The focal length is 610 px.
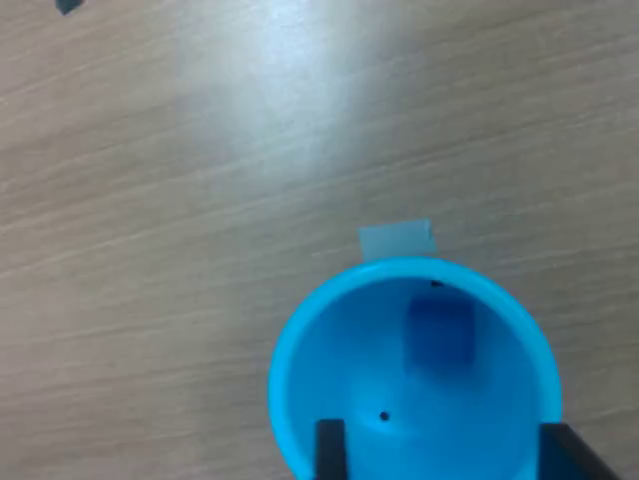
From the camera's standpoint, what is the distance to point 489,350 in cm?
25.9

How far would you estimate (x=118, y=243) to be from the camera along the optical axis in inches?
11.95

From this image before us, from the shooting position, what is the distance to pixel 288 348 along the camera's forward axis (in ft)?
0.710

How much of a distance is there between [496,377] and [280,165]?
0.441 ft

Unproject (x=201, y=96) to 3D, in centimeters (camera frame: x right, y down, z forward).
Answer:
(-5.6, -6.9, 29.0)

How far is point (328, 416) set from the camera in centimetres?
26.0

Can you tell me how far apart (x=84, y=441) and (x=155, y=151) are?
0.153 metres

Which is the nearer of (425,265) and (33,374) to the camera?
(425,265)

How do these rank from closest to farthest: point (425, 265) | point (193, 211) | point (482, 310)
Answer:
point (425, 265) → point (482, 310) → point (193, 211)

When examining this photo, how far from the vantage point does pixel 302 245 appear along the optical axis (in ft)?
0.948

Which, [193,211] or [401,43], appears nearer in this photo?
[401,43]

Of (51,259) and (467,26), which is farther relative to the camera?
(51,259)

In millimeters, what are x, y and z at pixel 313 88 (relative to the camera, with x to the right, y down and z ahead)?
(-3, -71, 282)

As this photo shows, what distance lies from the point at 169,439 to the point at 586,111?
0.249 metres

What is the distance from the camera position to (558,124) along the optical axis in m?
0.266

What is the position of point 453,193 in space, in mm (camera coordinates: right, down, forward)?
(61, -22, 276)

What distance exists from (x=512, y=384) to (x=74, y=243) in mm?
216

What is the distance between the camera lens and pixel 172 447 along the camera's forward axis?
0.309 m

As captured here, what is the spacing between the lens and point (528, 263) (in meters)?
0.273

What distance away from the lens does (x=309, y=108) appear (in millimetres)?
283

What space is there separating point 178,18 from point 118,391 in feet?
0.607

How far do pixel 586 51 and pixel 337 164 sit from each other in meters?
0.116

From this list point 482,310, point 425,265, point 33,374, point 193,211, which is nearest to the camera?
point 425,265
